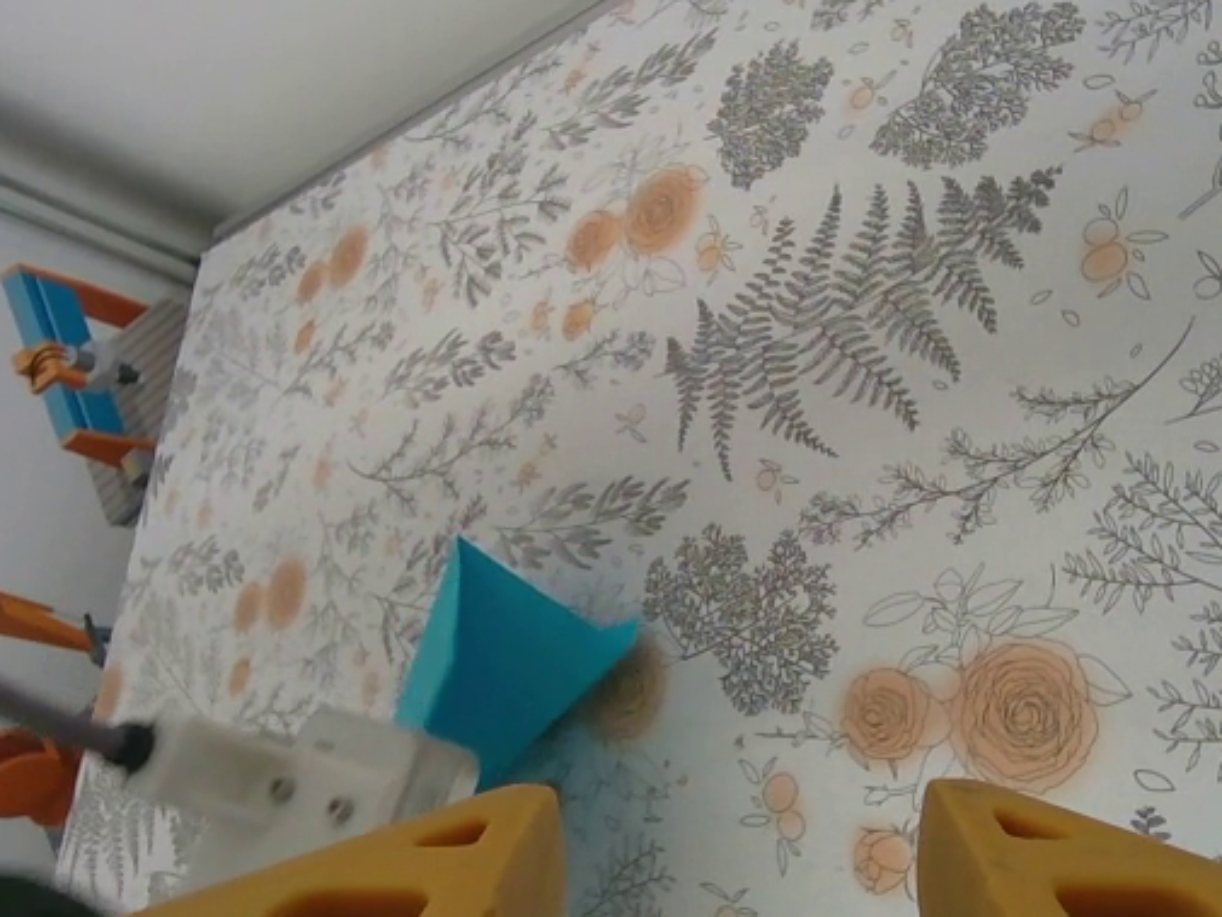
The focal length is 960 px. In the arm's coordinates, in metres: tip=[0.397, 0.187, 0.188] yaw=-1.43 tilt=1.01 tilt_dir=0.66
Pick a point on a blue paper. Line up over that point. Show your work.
Blue paper: at (504, 661)
Where the gripper would land: (1201, 841)
Offset right in the image: about -0.192 m
Offset up in the image: about 0.057 m
Image right, in the arm's axes = (cos(yaw), sin(yaw)) = (cos(-1.43), sin(-1.43)) = (0.140, -0.990)
Image up, in the arm's axes = (-sin(yaw), cos(yaw)) = (0.990, 0.140)
Move = offset right * image right + offset up * image up = -0.192 * (0.140, -0.990) + 0.057 * (0.990, 0.140) = (0.030, 0.198) m
Target = tip + move = (0.397, 0.187) + (0.030, 0.198) = (0.427, 0.385) m
Distance to move = sqrt(0.030^2 + 0.198^2) = 0.200 m
Lined up before moving (within 0.02 m)? 0.200 >= 0.02, so no
